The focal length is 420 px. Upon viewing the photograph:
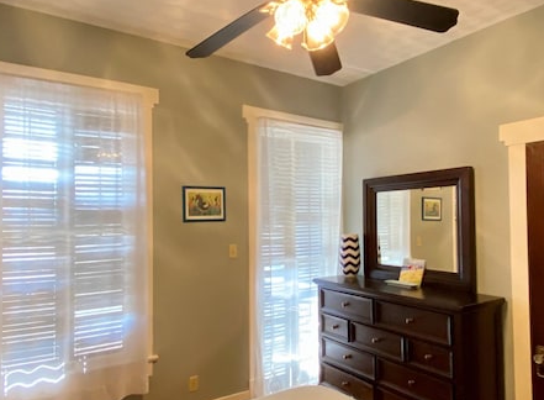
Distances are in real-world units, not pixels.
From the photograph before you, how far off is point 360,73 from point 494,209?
1640mm

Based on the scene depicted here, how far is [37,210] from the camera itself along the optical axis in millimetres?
2550

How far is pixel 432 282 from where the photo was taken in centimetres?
298

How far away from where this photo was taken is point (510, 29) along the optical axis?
261 centimetres

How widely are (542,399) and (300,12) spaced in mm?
2488

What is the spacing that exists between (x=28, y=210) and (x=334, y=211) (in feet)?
7.69

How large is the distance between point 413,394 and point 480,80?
2.09m

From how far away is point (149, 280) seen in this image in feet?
9.47

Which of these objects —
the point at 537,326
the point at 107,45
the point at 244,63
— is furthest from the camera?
the point at 244,63

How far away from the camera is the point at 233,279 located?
326cm

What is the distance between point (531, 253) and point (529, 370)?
0.71 meters

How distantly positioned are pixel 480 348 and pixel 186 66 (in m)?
2.75

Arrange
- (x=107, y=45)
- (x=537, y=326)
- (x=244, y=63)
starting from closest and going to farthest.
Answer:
1. (x=537, y=326)
2. (x=107, y=45)
3. (x=244, y=63)

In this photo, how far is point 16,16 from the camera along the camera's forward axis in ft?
8.54

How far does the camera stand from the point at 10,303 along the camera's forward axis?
2.45 metres

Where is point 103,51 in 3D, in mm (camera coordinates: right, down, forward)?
(-1092, -961, 2858)

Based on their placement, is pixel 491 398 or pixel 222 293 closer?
pixel 491 398

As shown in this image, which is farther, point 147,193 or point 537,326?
point 147,193

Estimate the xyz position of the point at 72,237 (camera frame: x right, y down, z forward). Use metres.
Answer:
(-1.22, 0.23, 2.64)

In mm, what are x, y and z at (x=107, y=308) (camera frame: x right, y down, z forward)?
(-1046, 695, 2734)

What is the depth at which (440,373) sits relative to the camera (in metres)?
2.39

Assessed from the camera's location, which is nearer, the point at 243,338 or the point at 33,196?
the point at 33,196

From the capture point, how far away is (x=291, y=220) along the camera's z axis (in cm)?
353
